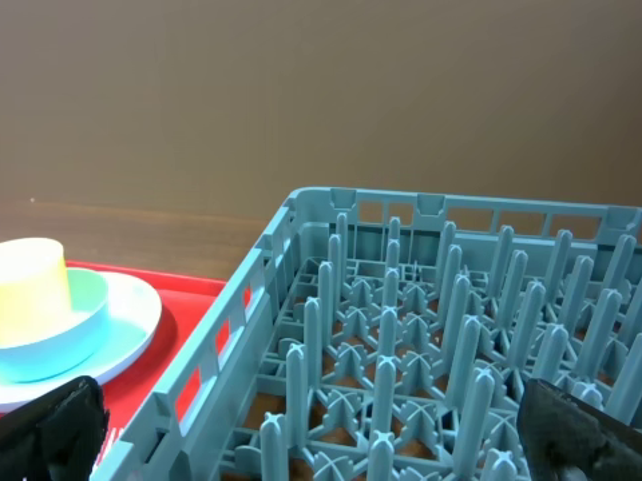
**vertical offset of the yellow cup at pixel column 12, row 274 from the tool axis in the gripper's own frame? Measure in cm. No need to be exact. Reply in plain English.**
The gripper's vertical error to the yellow cup at pixel column 12, row 274, expressed in its own frame, is 9 cm down.

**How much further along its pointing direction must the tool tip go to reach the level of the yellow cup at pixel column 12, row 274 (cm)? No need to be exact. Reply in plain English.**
Depth-wise, along the approach, the yellow cup at pixel column 12, row 274 lies in front of the fingers by 21 cm.

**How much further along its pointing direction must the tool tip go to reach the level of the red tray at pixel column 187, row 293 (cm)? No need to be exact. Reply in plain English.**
Depth-wise, along the approach, the red tray at pixel column 187, row 293 lies in front of the fingers by 33 cm.

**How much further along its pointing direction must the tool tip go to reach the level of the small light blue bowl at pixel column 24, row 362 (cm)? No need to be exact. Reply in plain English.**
Depth-wise, along the approach, the small light blue bowl at pixel column 24, row 362 lies in front of the fingers by 18 cm.

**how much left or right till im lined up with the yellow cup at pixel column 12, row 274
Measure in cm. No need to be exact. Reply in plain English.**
Compared with the fingertips, the yellow cup at pixel column 12, row 274 sits off to the side by 23 cm to the left.

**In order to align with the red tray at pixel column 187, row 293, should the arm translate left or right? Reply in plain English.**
Horizontally, the red tray at pixel column 187, row 293 is offset from the gripper to the left.

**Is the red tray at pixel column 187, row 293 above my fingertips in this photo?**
Yes.

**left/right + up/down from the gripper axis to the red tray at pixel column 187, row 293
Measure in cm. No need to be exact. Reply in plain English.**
To center the red tray at pixel column 187, row 293 on the tool axis, the gripper moves 13 cm to the left and 18 cm down.

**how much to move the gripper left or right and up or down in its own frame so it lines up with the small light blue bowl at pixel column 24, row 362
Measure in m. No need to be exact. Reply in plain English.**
The in-plane displacement from the gripper axis to the small light blue bowl at pixel column 24, row 362 amounts to 0.21 m to the left and 0.14 m down.

